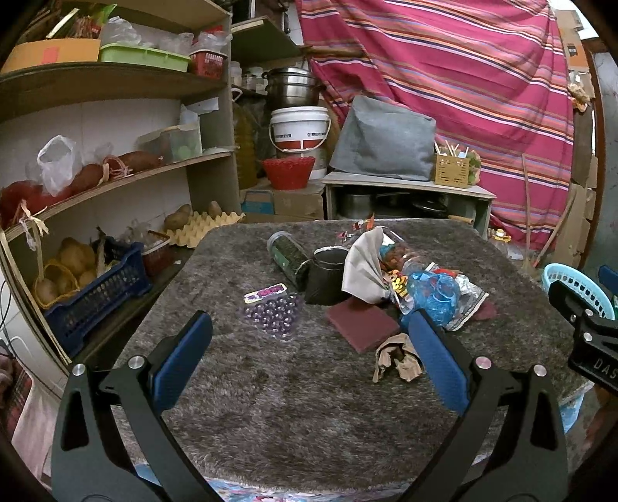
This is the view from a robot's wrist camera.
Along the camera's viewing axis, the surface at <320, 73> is 43.3 inches out.
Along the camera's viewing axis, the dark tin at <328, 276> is 12.6 inches out.
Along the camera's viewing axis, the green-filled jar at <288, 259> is 15.4 inches out.
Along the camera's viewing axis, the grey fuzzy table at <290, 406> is 7.7 inches out.
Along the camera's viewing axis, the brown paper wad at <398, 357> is 8.6 inches out.
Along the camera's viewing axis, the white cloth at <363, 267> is 12.2 inches out.
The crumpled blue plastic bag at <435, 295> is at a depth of 8.1 inches.
